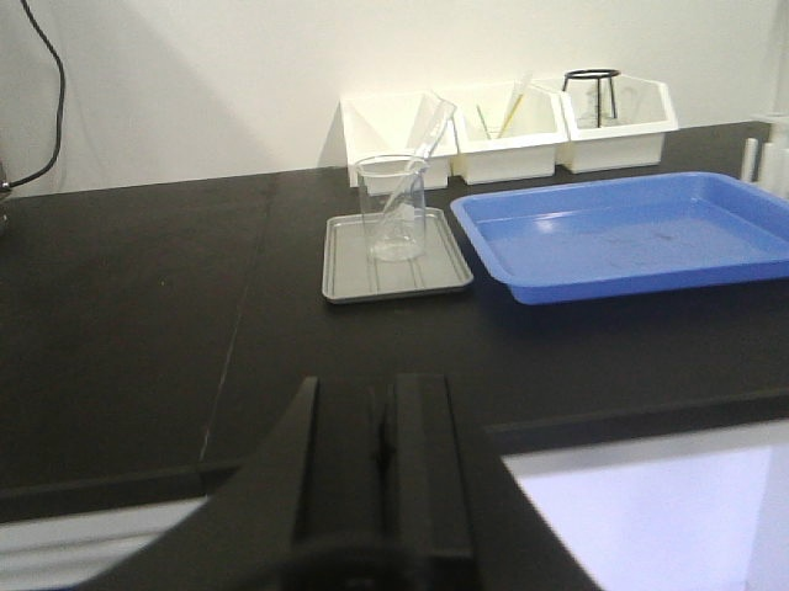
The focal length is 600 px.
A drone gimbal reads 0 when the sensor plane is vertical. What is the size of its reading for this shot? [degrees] 26 degrees
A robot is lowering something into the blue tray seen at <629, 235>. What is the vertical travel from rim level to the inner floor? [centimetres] 3.0 cm
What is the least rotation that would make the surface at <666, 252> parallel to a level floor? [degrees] 0 degrees
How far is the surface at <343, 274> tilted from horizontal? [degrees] 2 degrees
